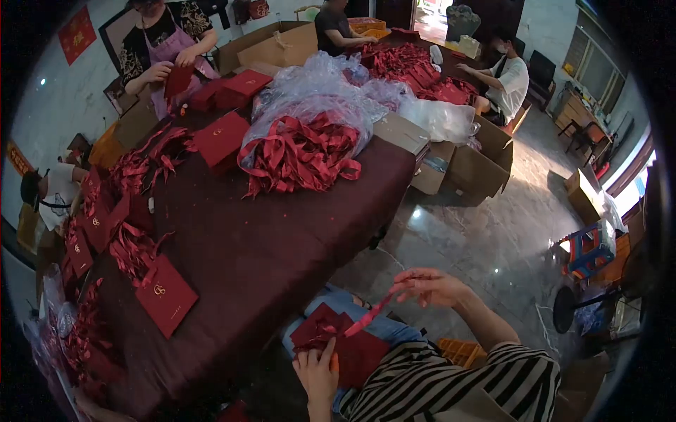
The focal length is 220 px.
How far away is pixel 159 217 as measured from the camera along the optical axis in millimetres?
453

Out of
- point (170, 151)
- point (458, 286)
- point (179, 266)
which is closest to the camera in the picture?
point (458, 286)

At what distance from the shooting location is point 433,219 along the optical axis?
1.272 m

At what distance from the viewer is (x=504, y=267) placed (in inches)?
42.33

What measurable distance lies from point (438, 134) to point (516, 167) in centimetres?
143.5

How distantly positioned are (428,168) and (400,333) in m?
0.635

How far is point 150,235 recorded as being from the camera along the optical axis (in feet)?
1.322

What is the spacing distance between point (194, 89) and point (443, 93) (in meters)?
1.227

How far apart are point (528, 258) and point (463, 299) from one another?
1.452 meters

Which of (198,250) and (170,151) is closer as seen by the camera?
(198,250)

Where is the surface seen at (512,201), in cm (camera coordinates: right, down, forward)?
(146.6, -10.5, 129.1)

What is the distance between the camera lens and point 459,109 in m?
0.704

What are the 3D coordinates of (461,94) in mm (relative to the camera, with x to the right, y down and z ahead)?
(756, -704, 947)

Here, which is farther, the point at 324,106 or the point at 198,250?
the point at 324,106

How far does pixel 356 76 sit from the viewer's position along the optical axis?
1001 millimetres

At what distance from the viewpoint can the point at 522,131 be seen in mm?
1571

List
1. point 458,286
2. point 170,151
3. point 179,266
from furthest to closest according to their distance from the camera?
point 170,151 → point 179,266 → point 458,286

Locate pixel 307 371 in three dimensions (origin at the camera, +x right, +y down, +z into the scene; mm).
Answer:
(-49, 320, 353)

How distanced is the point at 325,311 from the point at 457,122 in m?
0.877

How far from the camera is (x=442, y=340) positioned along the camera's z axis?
0.930 metres

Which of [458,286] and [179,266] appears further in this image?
[179,266]

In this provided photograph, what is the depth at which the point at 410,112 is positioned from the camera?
2.734 feet

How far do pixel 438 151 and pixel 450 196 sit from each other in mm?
574
